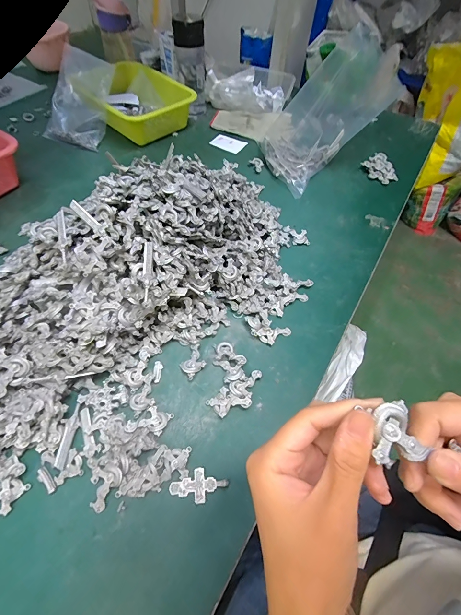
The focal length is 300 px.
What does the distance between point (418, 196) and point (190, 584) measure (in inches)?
72.20

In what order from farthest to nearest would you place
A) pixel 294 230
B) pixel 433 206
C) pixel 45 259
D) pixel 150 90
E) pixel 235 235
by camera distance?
pixel 433 206, pixel 150 90, pixel 294 230, pixel 235 235, pixel 45 259

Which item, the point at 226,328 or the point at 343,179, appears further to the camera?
the point at 343,179

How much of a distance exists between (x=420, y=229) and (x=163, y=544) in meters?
1.825

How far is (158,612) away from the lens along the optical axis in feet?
0.852

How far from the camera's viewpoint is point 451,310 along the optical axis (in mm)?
1341

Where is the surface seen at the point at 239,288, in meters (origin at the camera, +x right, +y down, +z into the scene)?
(0.013, -0.027, 0.430)

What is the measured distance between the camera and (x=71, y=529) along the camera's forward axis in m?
0.289

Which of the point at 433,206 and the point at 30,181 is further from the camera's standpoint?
the point at 433,206

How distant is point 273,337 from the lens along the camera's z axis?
0.408 meters

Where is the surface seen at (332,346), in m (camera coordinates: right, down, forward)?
(0.139, 0.052, 0.412)

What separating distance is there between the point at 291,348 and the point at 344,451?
25.7cm

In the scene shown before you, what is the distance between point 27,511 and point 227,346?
0.867 feet

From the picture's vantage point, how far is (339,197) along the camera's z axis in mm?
592

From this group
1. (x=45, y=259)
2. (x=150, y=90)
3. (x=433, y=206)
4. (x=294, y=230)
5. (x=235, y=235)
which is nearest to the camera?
(x=45, y=259)

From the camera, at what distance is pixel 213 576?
0.275m

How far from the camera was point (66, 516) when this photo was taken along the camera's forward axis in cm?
29.5

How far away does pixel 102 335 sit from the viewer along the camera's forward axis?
336mm

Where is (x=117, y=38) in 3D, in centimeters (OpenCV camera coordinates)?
(-28.8, -68.3, 77.2)

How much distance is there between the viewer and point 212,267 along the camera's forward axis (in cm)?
41.4

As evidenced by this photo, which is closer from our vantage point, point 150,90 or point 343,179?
point 343,179

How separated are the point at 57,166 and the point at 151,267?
18.22 inches

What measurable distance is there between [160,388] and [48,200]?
0.450m
